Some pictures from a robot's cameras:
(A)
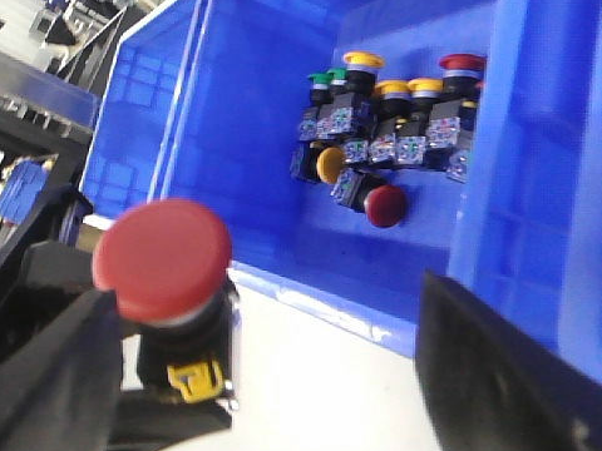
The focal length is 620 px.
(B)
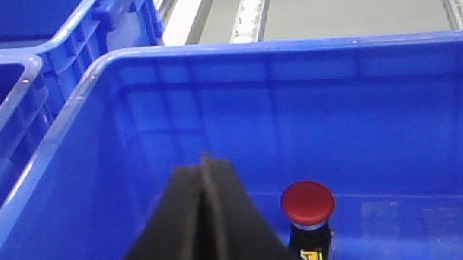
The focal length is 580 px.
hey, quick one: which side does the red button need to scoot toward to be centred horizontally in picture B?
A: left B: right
A
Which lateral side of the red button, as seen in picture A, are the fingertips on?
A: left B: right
B
